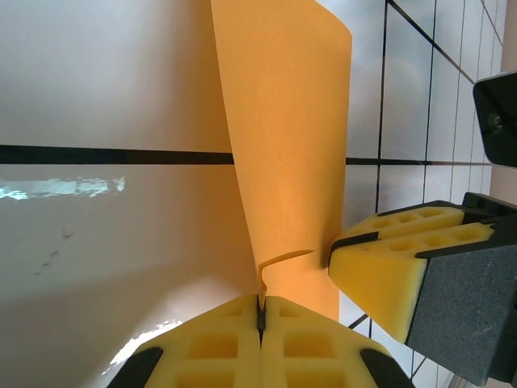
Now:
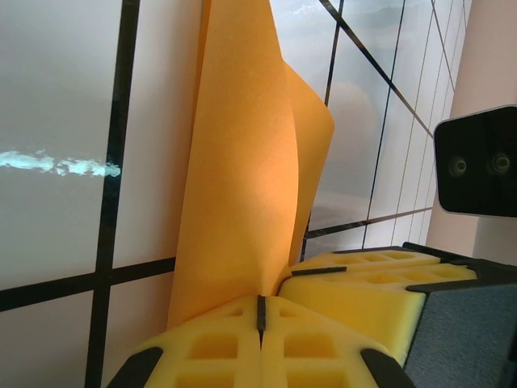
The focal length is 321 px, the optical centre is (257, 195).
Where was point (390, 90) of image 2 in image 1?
[433, 48]
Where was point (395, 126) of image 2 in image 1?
[442, 81]
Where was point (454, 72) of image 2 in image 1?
[499, 28]
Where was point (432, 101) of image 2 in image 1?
[477, 57]
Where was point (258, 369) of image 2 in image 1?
on the gripper
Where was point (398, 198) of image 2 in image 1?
[453, 148]
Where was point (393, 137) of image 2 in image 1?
[441, 90]
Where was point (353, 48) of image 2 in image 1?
[399, 18]
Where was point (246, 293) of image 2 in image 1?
moved
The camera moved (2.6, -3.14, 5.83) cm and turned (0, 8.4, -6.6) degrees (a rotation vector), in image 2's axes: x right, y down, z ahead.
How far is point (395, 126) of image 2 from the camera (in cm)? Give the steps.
Match in image 1: (442, 81)
Lens distortion: small
Corrected for the turn = (442, 81) rotated by (0, -8.4, 6.6) degrees = (395, 107)
Shift in y = 107 - 126 = -19 px
Pixels from centre = 107 - 195 = -88 px
Depth = (focal length * move down - pixels from centre * move ahead) / shift = (321 * (-3.14) - (-88) * 5.83) / (-19) = (-1007.94 - (-513.04)) / (-19) = -494.9 / (-19) = 26.0 cm
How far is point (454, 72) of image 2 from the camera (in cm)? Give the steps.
Match in image 1: (499, 28)
Lens distortion: small
Corrected for the turn = (499, 28) rotated by (0, -8.4, 6.6) degrees = (447, 67)
Shift in x = 447 - 454 = -7 px, too small to triangulate
Estimated depth ~ 49.6 cm
